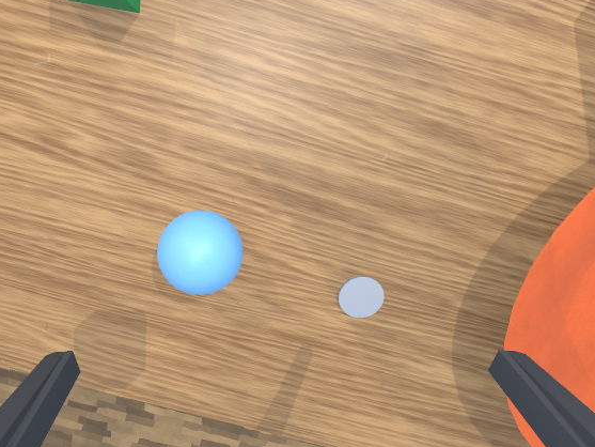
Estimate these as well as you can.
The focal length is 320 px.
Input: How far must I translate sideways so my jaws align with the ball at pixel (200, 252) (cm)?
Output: Left by 3.0 cm
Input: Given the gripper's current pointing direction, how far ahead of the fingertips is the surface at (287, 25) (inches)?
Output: About 4.4 in
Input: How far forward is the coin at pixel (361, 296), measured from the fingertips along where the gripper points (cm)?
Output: About 7.8 cm
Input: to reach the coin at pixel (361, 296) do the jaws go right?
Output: Yes
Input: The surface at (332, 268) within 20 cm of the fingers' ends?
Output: Yes
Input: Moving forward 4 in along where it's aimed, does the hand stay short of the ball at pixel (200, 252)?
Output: No
